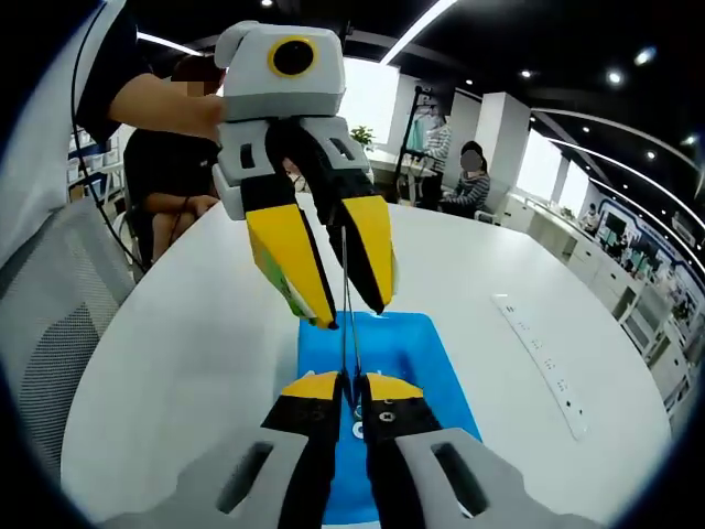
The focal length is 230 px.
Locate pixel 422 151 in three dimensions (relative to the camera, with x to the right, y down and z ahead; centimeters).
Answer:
(53.9, -92.7, 161.0)

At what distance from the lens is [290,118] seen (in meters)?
0.118

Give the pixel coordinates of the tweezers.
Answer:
[344,289]

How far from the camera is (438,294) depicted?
13.26 inches

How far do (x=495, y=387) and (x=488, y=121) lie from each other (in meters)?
4.423

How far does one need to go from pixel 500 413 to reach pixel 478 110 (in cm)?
505.7

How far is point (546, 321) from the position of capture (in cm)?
31.6

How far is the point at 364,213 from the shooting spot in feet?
0.326

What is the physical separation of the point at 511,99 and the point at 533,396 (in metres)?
4.441

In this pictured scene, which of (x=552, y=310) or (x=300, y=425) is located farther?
(x=552, y=310)

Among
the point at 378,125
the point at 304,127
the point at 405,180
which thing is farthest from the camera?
the point at 378,125

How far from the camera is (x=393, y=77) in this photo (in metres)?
3.108

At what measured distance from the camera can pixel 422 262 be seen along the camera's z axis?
41.3 cm

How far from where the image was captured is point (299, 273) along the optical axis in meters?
0.079

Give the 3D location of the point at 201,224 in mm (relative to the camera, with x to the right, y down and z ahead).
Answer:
(-319, -94, 404)

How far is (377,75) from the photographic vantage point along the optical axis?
120.98 inches

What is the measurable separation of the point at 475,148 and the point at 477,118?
2.936 m

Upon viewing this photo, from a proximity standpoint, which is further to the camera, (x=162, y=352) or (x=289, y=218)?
(x=162, y=352)
